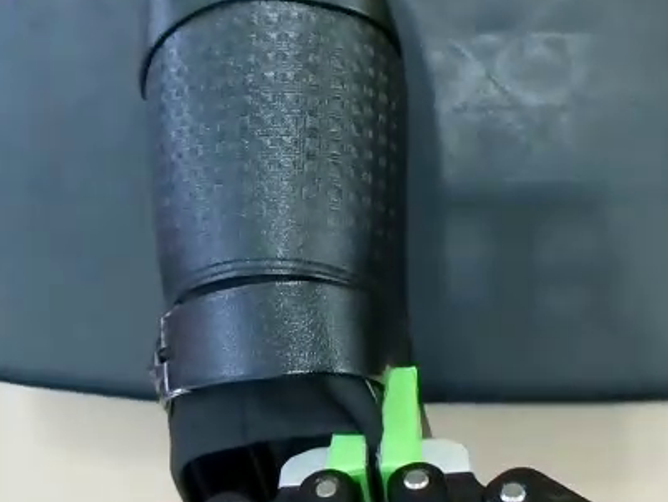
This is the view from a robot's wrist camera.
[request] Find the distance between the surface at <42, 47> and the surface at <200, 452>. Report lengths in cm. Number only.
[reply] 28.7
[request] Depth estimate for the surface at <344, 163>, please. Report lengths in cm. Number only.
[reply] 14.4
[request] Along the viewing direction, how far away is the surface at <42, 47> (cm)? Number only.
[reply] 31.7
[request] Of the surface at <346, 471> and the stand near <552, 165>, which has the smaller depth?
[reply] surface at <346, 471>
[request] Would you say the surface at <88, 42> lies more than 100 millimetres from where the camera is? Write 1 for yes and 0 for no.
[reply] 1
